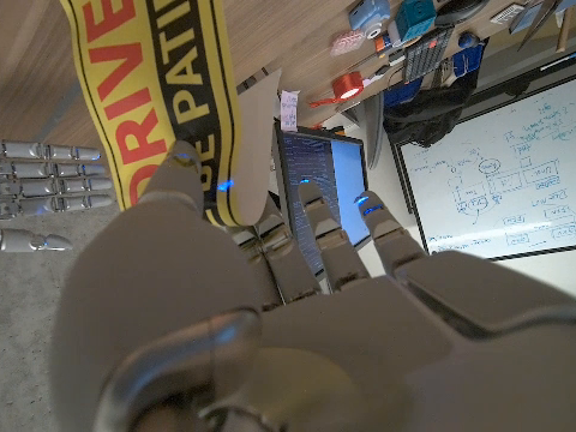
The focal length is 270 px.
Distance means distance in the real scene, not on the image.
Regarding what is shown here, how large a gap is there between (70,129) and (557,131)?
2.07 metres

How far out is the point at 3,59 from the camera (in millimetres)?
287

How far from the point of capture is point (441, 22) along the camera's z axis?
719 mm

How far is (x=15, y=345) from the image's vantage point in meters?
0.56

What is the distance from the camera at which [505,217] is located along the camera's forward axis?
1.67 metres

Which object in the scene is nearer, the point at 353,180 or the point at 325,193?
the point at 325,193

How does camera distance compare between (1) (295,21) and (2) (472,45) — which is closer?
(1) (295,21)

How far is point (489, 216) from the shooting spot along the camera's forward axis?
5.568 ft

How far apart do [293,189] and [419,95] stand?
1.07m

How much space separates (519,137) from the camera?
1.60 meters

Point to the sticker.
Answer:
[157, 97]

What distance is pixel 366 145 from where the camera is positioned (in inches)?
66.32

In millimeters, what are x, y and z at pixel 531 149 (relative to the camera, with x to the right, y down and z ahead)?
(1254, -314, 1591)

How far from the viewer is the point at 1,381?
1.728 ft

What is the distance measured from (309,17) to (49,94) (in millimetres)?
414

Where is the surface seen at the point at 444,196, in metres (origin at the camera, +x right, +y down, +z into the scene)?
(0.938, -0.105, 1.771)

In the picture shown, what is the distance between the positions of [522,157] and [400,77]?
1.01 m

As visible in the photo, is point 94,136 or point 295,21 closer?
point 295,21
